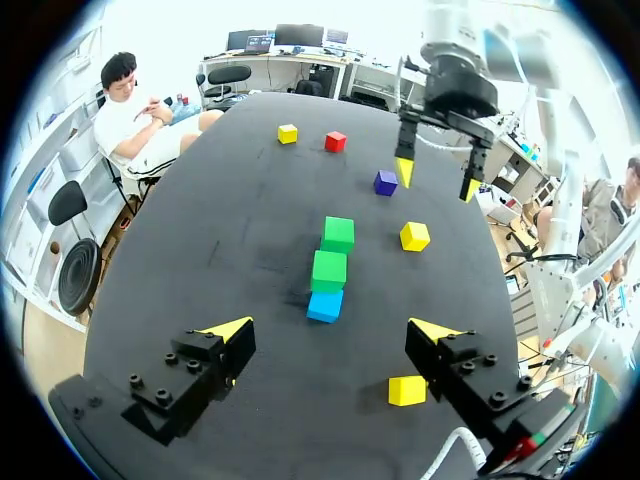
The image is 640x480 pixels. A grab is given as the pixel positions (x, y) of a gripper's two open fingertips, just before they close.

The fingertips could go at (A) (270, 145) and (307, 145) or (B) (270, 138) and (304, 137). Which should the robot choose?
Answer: B

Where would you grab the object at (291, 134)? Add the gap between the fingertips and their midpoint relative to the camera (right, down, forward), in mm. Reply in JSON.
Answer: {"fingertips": [[274, 139], [299, 135]], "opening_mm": 54, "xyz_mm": [-88, -223, 392]}

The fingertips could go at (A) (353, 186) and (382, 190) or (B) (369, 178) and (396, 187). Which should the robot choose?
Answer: B

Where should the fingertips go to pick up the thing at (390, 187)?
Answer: [[371, 177], [395, 197]]

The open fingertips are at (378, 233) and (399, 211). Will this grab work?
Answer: No

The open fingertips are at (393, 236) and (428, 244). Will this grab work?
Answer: Yes

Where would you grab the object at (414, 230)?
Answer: [[398, 242], [427, 246]]

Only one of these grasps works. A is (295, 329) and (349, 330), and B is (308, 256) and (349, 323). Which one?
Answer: B

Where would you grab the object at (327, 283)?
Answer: [[298, 288], [352, 292]]

